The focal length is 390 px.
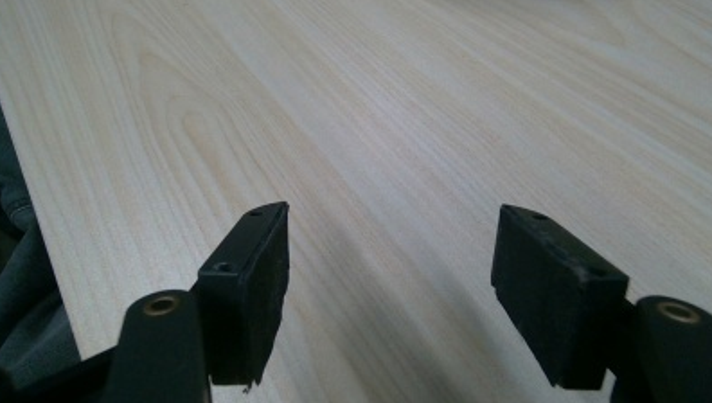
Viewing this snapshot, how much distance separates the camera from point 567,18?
0.592 feet

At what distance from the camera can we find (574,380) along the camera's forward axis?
0.072 meters

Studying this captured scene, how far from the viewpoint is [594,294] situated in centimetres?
6.7

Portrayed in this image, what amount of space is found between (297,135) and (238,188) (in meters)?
0.033

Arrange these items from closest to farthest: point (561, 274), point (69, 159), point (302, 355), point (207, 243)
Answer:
point (561, 274)
point (302, 355)
point (207, 243)
point (69, 159)

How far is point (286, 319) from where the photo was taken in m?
0.129

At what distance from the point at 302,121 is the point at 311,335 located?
0.088 metres

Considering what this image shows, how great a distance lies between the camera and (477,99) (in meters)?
0.164

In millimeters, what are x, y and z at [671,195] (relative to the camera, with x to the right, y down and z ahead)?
(111, -2, 137)

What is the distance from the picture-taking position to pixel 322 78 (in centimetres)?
17.7

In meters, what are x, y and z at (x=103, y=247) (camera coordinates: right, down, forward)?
(-0.097, 0.018, 0.147)

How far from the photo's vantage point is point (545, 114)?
6.18 inches

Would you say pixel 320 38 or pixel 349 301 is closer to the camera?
pixel 349 301

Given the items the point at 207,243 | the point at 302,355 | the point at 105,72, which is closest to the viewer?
the point at 302,355

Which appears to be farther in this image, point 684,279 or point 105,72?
point 105,72

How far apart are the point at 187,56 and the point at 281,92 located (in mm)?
57

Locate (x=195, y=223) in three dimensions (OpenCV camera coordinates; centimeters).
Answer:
(-6.2, 0.9, 14.9)

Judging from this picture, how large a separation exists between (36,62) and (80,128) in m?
0.061

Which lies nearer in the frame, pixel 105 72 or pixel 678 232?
pixel 678 232

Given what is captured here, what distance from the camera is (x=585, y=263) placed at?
0.070m

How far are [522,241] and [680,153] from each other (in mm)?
104

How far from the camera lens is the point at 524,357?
0.117 meters

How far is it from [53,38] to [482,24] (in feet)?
0.738
